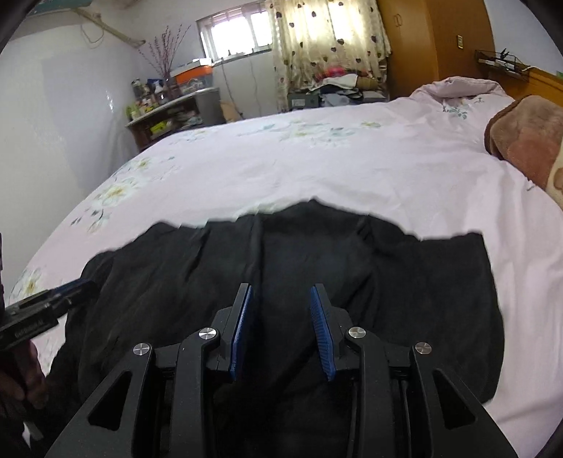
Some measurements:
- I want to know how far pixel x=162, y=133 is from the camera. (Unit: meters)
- 1.462 meters
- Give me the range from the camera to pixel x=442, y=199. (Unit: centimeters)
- 28.3 centimeters
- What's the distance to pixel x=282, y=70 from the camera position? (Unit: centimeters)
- 135.7 centimeters
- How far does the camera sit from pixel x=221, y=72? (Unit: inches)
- 58.5 inches
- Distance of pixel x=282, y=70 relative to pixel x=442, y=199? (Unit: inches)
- 62.1 inches
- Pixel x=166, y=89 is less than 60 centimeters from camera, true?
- no
